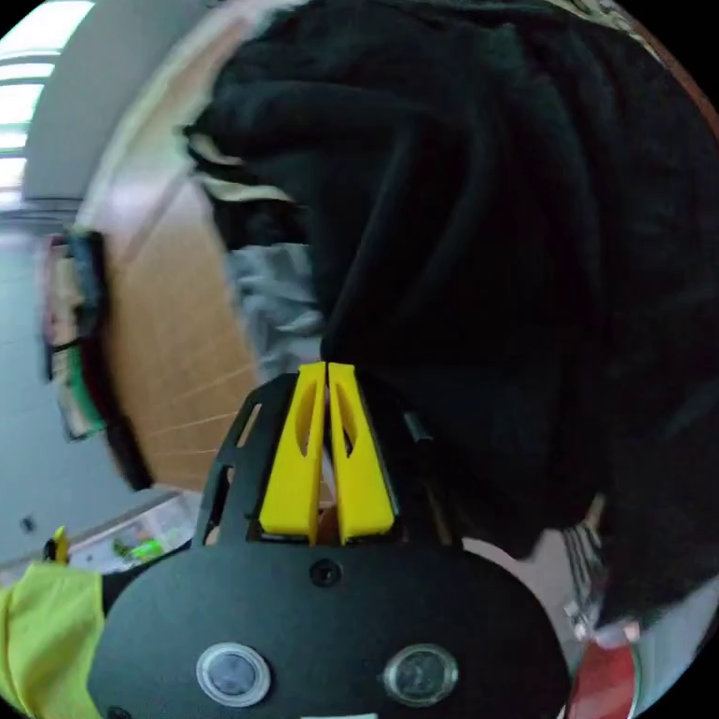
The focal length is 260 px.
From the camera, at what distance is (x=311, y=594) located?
1.46 inches

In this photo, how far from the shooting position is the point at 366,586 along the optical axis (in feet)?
0.129

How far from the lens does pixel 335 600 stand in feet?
0.120

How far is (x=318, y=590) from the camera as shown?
0.038m

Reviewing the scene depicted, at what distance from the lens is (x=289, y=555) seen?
44mm
